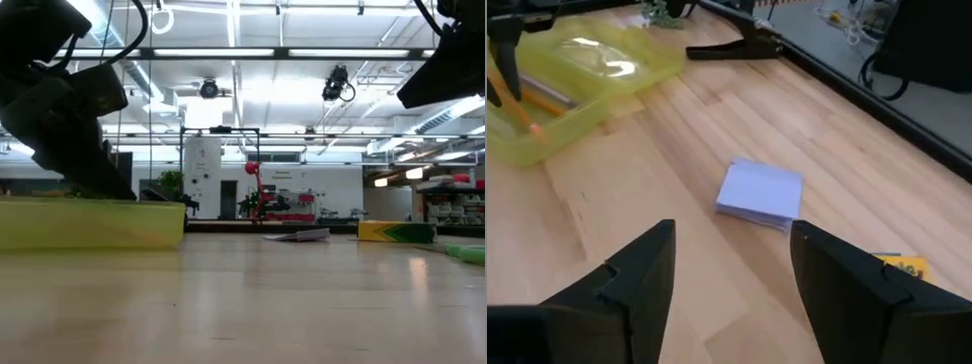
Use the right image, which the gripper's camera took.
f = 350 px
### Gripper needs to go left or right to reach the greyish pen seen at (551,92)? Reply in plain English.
In this image, the greyish pen seen at (551,92) sits on the gripper's left.

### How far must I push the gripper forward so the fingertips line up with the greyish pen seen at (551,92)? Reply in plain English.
The gripper's remaining advance to be level with the greyish pen seen at (551,92) is 33.4cm.

